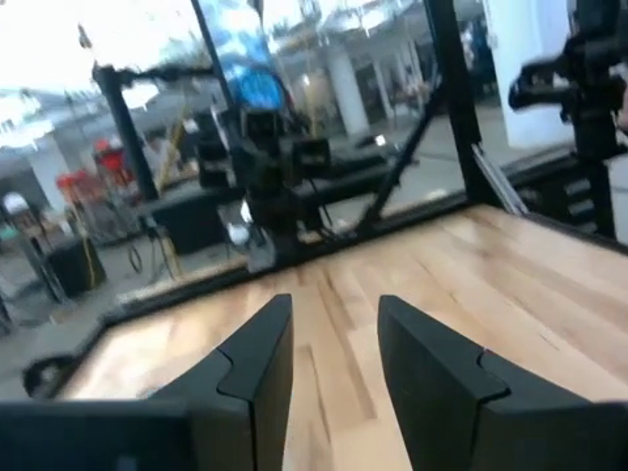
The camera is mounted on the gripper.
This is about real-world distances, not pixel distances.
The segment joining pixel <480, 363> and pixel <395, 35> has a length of 4325 millimetres.
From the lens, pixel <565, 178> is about 731 millimetres away.
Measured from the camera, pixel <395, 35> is 3914 millimetres away.
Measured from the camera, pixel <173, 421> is 34 millimetres away.
